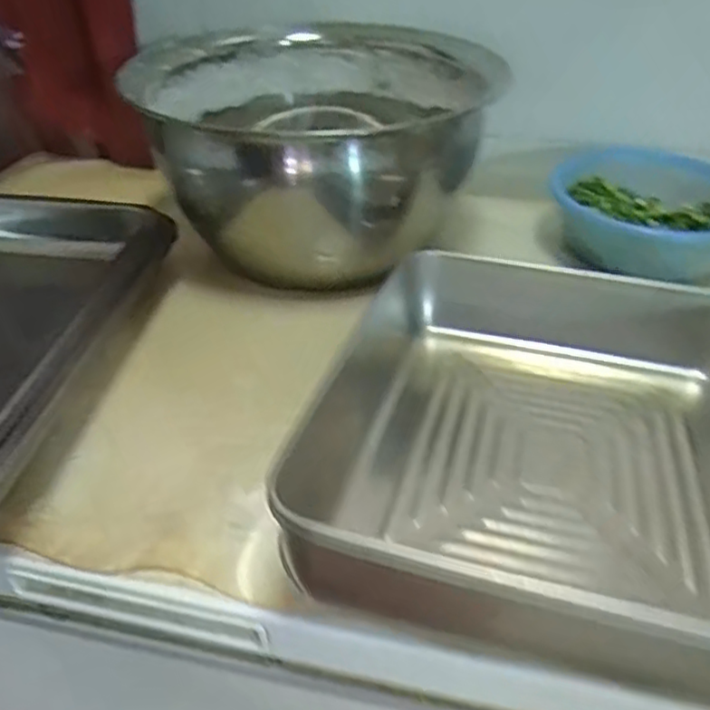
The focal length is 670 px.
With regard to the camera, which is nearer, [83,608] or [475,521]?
[475,521]

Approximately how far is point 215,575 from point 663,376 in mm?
322

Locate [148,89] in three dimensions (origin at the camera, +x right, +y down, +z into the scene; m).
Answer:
(-0.179, -0.231, 0.584)

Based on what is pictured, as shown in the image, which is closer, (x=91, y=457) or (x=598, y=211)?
(x=91, y=457)

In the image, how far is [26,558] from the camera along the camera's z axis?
1.215 ft

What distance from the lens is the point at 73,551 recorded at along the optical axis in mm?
373

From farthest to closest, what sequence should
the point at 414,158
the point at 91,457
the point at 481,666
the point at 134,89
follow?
the point at 134,89, the point at 414,158, the point at 91,457, the point at 481,666

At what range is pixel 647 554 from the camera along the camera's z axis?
33.1cm

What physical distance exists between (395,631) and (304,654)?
0.06 metres

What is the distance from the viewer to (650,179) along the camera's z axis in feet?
2.14

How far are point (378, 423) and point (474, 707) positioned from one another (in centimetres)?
16.0

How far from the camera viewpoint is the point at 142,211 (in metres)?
0.56

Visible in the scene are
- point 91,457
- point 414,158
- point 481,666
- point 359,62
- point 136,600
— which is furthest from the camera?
point 359,62

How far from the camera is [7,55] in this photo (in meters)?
1.27

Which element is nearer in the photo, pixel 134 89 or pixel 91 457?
pixel 91 457

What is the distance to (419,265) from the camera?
485 mm

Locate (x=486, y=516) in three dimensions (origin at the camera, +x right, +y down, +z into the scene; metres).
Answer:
(0.067, 0.083, 0.343)

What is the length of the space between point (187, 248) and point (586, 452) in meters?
0.38

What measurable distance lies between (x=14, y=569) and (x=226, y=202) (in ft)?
1.02

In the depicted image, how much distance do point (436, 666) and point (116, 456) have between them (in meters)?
0.24

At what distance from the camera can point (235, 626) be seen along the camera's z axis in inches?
14.01

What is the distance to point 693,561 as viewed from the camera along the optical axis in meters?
0.33

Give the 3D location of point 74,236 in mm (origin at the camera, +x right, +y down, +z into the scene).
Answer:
(-238, -100, 569)
